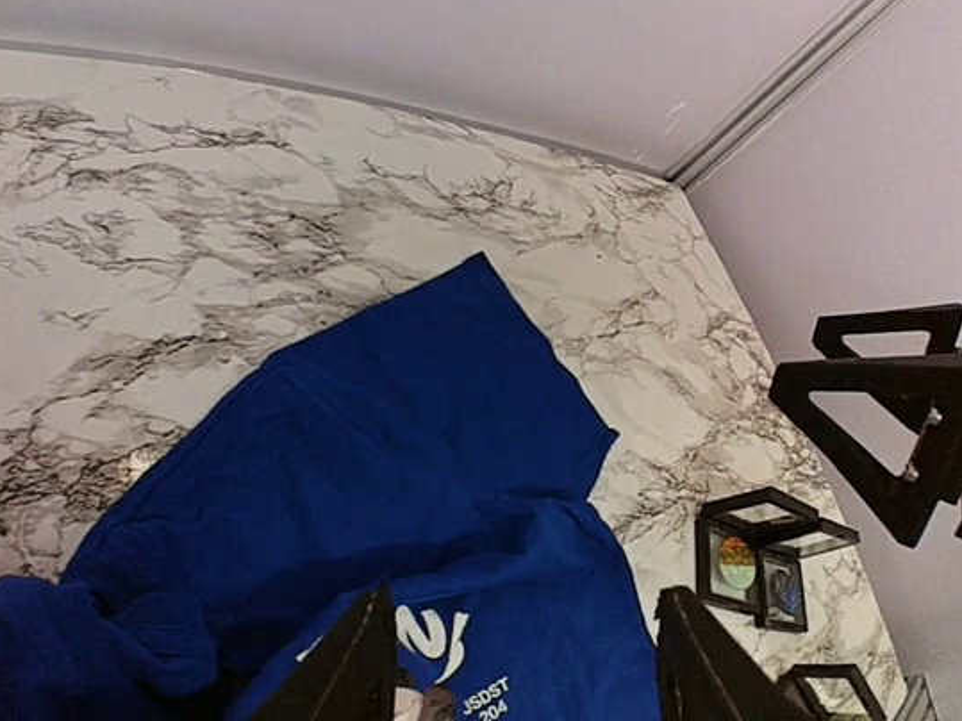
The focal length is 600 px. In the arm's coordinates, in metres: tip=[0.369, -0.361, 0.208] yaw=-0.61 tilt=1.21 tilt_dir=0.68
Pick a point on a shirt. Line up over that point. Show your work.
Shirt: at (386, 455)
Spot straight below the gripper: (267, 662)
Offset right in the picture ~ 0.048 m
Offset up in the picture ~ 0.119 m
Picture right, in the arm's axes = (cos(yaw), sin(yaw)) = (cos(-0.61), sin(-0.61)) = (0.820, -0.573)
Picture up, in the arm's axes = (-sin(yaw), cos(yaw)) = (0.573, 0.820)
Move = offset right * picture right + offset up * picture up = 0.048 * (0.820, -0.573) + 0.119 * (0.573, 0.820) = (0.108, 0.070) m
Target = tip + move = (0.369, -0.361) + (0.108, 0.070) = (0.477, -0.291) m
Length of the move = sqrt(0.108**2 + 0.070**2) = 0.129 m
Already lined up (within 0.02 m)? 0.129 >= 0.02, so no
